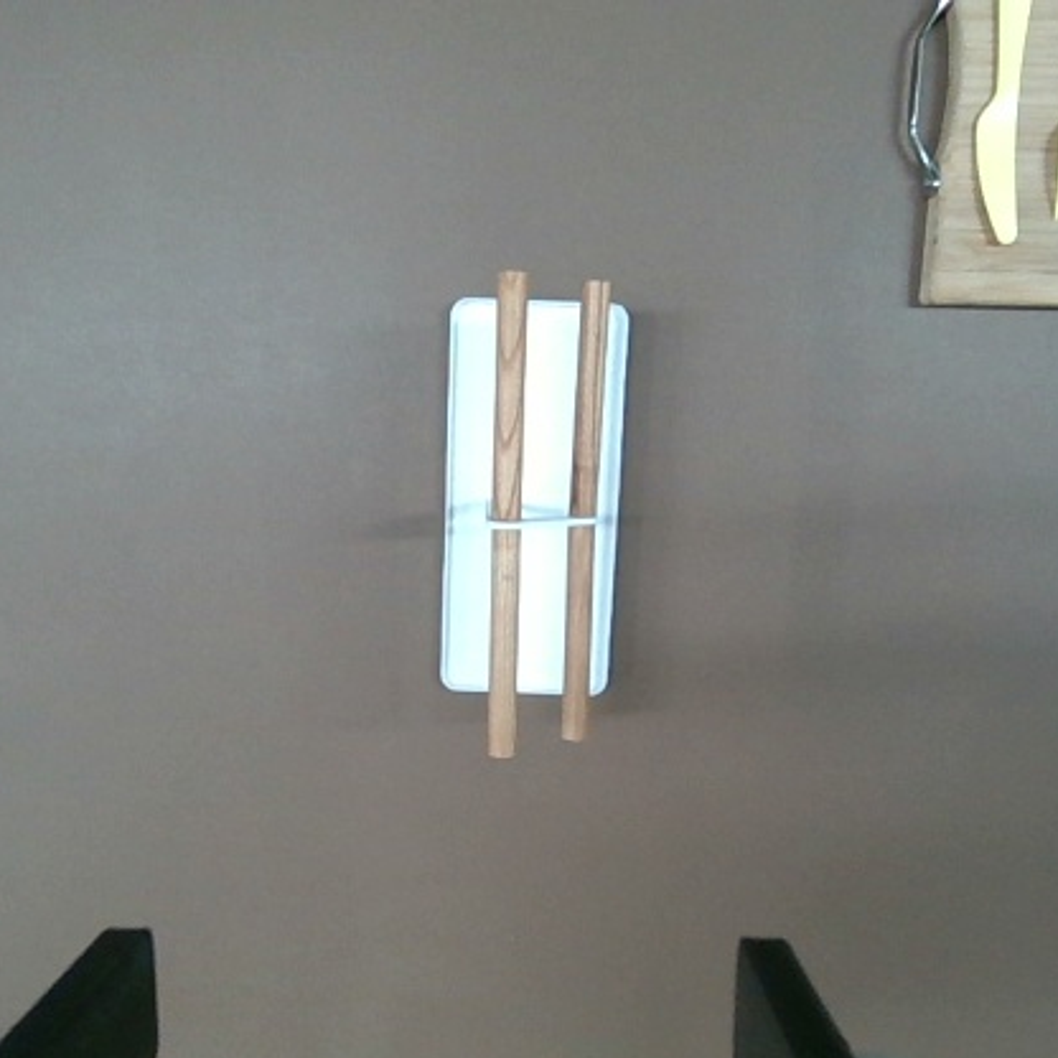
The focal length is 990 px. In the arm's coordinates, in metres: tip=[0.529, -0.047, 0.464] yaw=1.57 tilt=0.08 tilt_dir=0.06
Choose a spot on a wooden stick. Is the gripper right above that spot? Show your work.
Wooden stick: at (593, 298)
Going straight down, the gripper lands at: (485, 632)
Gap right in the picture: about 0.057 m
Gap up in the picture: about 0.164 m
Picture right, in the arm's axes = (cos(yaw), sin(yaw)) = (cos(1.57), sin(1.57)) = (0.001, 1.000)
Picture up, in the arm's axes = (-sin(yaw), cos(yaw)) = (-1.000, 0.001)
Move = gap right * picture right + gap up * picture up = 0.057 * (0.001, 1.000) + 0.164 * (-1.000, 0.001) = (-0.164, 0.057) m
Goal = tip + move = (0.529, -0.047) + (-0.164, 0.057) = (0.365, 0.010) m
Distance to move = sqrt((-0.164)^2 + 0.057^2) = 0.174 m
Lined up (within 0.02 m)? 0.174 >= 0.02, so no
